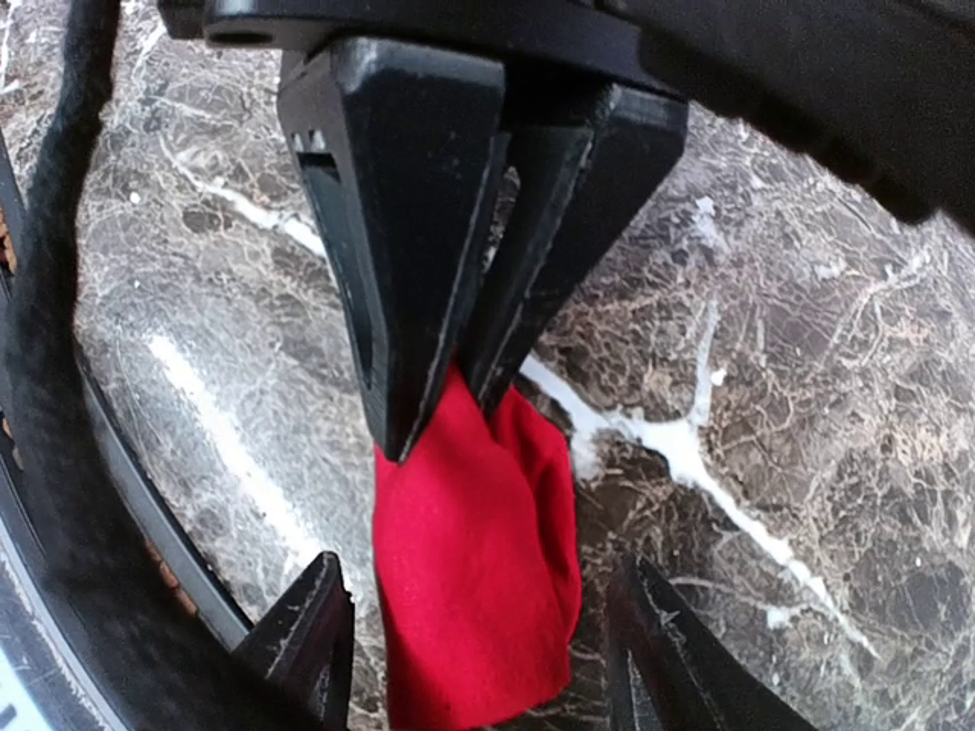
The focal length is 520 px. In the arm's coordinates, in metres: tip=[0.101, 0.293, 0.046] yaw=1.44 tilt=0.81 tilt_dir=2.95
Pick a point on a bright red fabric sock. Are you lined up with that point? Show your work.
Bright red fabric sock: pixel (476, 517)
Going straight down, the gripper lands at: (477, 547)
Error right in the image: about 0.000 m
Error up in the image: about 0.006 m
Image right, in the arm's axes = (cos(yaw), sin(yaw)) = (cos(1.44), sin(1.44)) = (0.130, 0.991)
Image up, in the arm's axes = (-sin(yaw), cos(yaw)) = (-0.991, 0.130)
Move = error right * image right + error up * image up = 0.000 * (0.130, 0.991) + 0.006 * (-0.991, 0.130) = (-0.006, 0.001) m
Target = tip + move = (0.101, 0.293) + (-0.006, 0.001) = (0.095, 0.294) m
Length of the move = sqrt((-0.006)^2 + 0.001^2) = 0.006 m
Lined up (within 0.02 m)? 0.006 < 0.02, so yes
